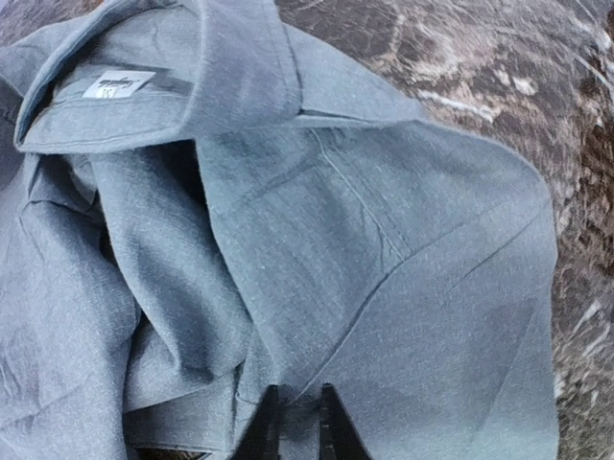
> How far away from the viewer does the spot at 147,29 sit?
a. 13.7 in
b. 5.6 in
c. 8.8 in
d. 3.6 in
b
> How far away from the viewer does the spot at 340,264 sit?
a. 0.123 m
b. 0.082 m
a
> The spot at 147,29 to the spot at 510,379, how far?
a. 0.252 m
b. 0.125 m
a
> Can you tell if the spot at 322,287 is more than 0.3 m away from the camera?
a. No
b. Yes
a
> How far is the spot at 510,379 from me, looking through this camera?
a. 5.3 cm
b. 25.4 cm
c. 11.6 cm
c
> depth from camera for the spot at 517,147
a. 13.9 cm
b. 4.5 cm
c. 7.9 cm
a
